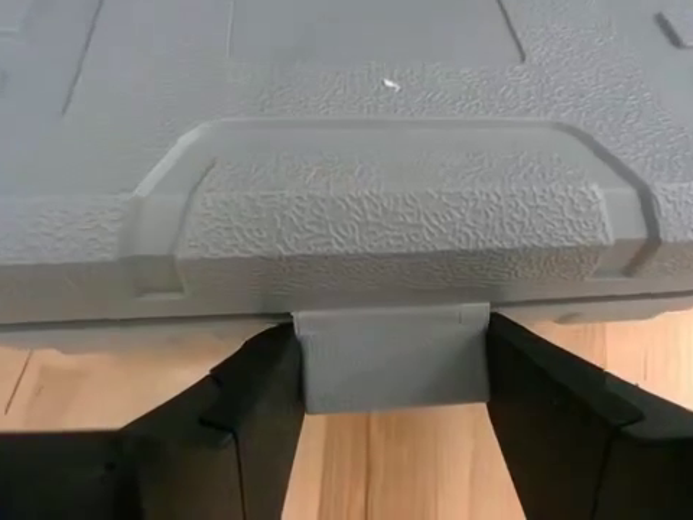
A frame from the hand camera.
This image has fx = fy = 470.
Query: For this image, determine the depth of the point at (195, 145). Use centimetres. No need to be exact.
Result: 8 cm
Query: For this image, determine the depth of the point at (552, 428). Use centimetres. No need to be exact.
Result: 7 cm
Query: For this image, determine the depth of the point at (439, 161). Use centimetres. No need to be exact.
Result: 8 cm
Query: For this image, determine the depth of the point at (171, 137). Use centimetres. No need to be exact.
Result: 8 cm
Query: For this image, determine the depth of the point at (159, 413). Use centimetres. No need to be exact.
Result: 6 cm
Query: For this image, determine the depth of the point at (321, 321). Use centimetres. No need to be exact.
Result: 9 cm
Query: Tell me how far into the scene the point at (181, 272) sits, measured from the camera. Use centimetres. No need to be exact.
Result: 8 cm
